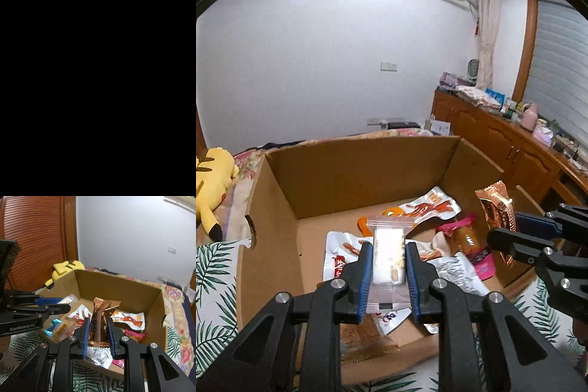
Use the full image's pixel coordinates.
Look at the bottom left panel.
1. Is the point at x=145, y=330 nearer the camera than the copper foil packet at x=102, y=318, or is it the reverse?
the copper foil packet at x=102, y=318
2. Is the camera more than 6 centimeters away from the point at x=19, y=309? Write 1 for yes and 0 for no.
1
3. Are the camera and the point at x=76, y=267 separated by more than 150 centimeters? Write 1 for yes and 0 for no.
0
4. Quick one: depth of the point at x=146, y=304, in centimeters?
27.5 centimeters
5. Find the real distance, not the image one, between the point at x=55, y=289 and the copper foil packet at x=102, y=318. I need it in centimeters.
21.3 centimeters
